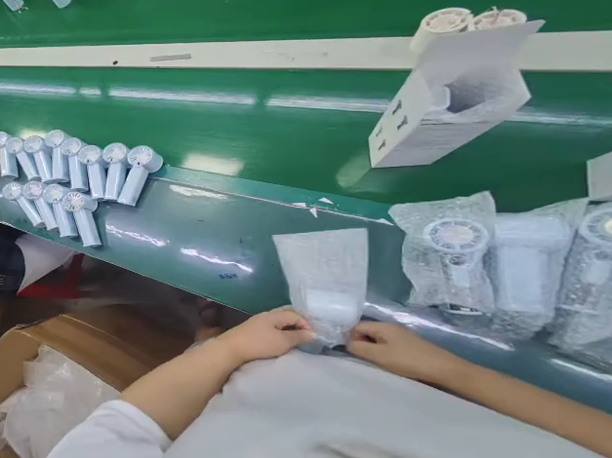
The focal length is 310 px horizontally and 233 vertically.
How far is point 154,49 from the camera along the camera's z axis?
654 mm

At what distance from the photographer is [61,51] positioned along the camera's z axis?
0.662 m

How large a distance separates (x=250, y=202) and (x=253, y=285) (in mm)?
193

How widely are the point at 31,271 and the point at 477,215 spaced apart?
0.958 m

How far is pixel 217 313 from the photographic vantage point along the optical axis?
1.298 m

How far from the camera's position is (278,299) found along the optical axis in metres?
0.571

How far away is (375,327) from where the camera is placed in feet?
1.706

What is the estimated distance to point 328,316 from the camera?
49.2cm

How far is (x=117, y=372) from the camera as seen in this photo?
588 millimetres

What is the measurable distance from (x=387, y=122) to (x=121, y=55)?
23.97 inches

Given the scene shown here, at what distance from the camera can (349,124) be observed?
2.190 ft

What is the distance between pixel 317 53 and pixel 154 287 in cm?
111.1

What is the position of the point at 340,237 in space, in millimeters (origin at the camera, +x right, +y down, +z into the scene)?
(41, 16, 526)

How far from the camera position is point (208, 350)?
0.388m

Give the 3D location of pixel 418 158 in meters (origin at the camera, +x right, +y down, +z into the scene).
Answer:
(0.142, -0.138, 0.618)

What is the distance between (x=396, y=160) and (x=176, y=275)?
42.0 cm

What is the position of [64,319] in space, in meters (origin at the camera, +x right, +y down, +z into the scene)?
(-0.636, 0.376, 0.732)
